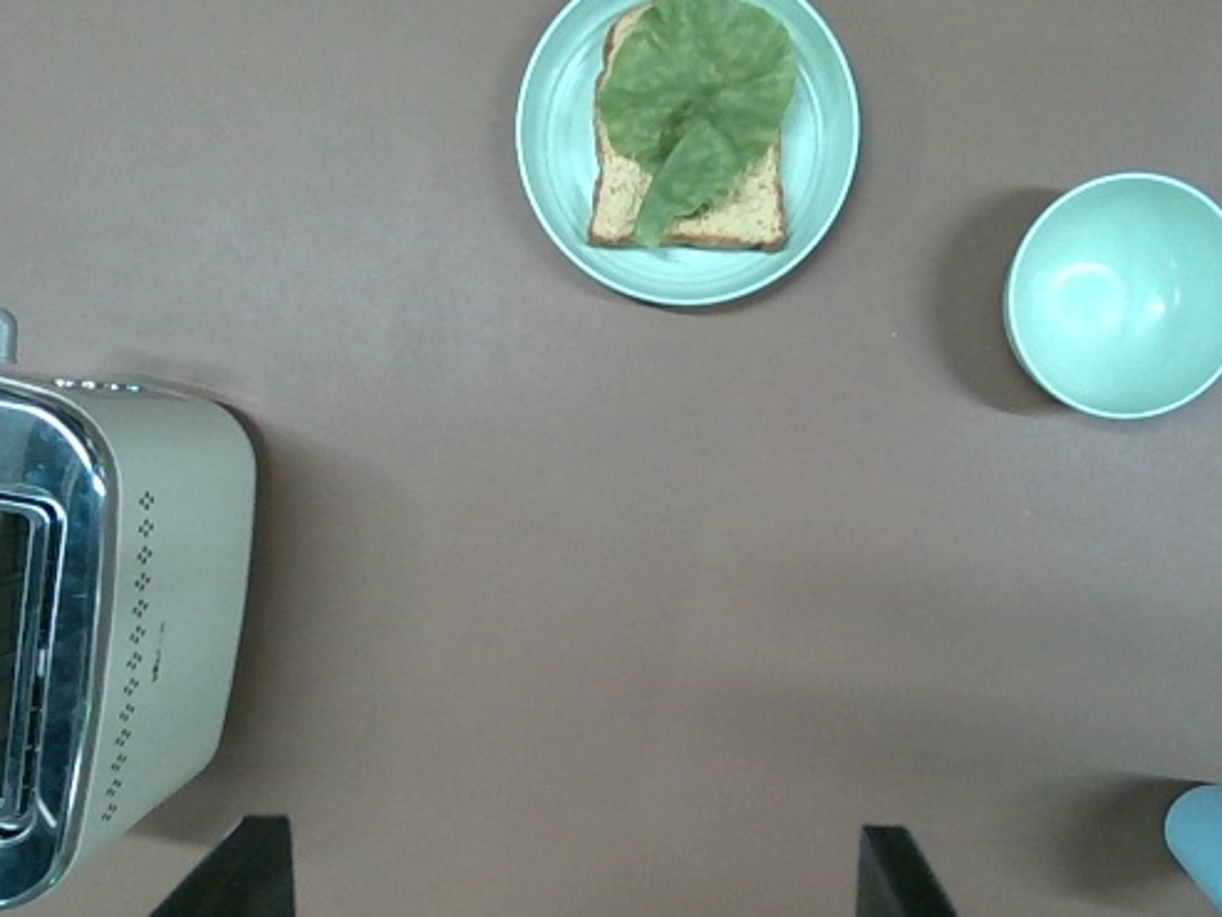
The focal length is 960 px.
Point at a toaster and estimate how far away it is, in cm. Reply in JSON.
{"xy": [75, 514], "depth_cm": 42.7}
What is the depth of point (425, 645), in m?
0.61
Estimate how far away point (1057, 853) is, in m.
0.62
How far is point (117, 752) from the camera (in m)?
0.47
